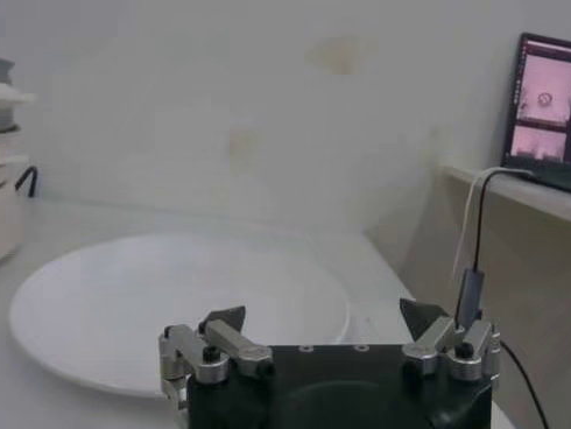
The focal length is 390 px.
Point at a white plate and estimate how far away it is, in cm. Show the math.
Pixel: (96, 304)
Opposite edges: (23, 348), (325, 269)
Apparent span = sqrt((325 - 23)^2 + (348 - 269)^2) = 312 px
Physical span: about 31.4 cm
Distance = focal length * physical span / apparent span = 390 * 31.4 / 312 = 39.2 cm
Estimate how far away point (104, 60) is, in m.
0.657
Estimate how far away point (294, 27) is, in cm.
66.3
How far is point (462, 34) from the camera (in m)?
0.695
